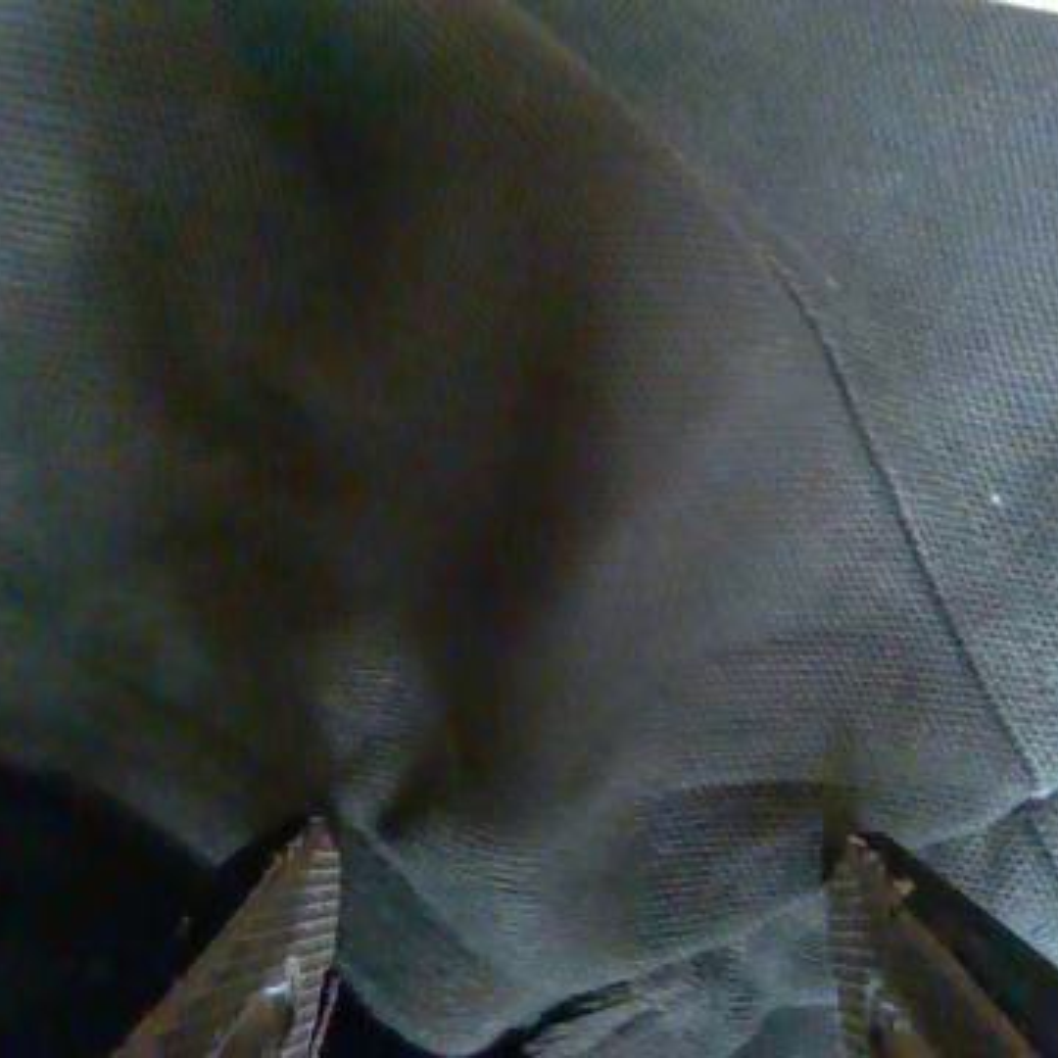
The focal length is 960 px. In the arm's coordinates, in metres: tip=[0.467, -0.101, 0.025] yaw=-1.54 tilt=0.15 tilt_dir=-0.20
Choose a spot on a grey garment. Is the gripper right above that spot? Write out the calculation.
Grey garment: at (727, 424)
Where the gripper would land: (580, 855)
Gap right in the image ~ 0.013 m
Gap up in the image ~ 0.044 m
Image right, in the arm's axes = (cos(yaw), sin(yaw)) = (cos(-1.54), sin(-1.54)) = (0.031, -1.000)
Image up, in the arm's axes = (-sin(yaw), cos(yaw)) = (1.000, 0.031)
Move = gap right * image right + gap up * image up = 0.013 * (0.031, -1.000) + 0.044 * (1.000, 0.031) = (0.044, -0.012) m
New position = tip + move = (0.467, -0.101) + (0.044, -0.012) = (0.511, -0.113) m
Distance to move = sqrt(0.044**2 + (-0.012)**2) = 0.046 m
Lined up (within 0.02 m)? 0.046 >= 0.02, so no
